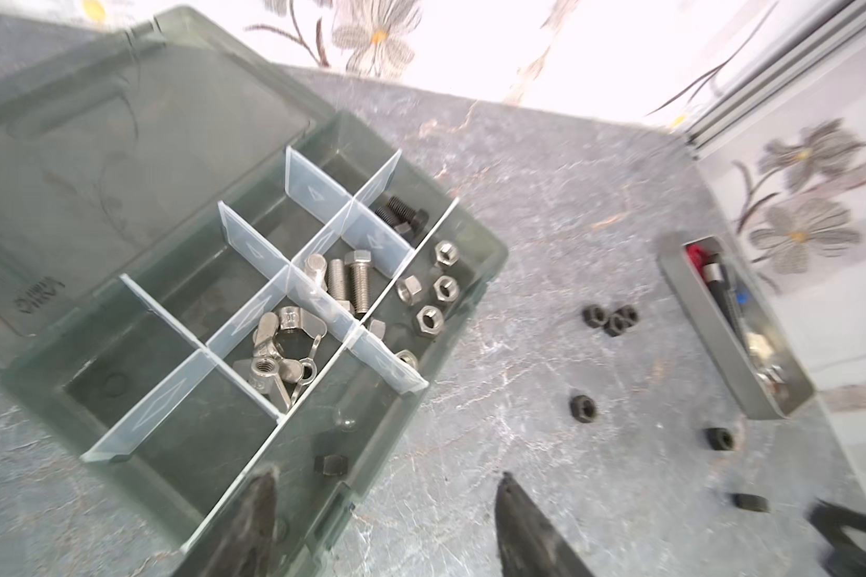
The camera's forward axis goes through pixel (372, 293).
How far and in which direction is the black screw from the gripper's fingertips? Give it as x, y, z in cm using camera axes x right, y down, z forward. Answer: (1.9, -12.1, 23.8)
With the camera at the origin and axes x right, y down, z forward, what are the coordinates of the black nut in cm? Answer: (-3.9, 11.7, 25.5)
hey, could you tell me where the lid is compared to the gripper's fingertips? i'd like x, y, z in cm, with the camera's axes being x right, y down, z forward. Answer: (-24.0, -16.2, 19.0)
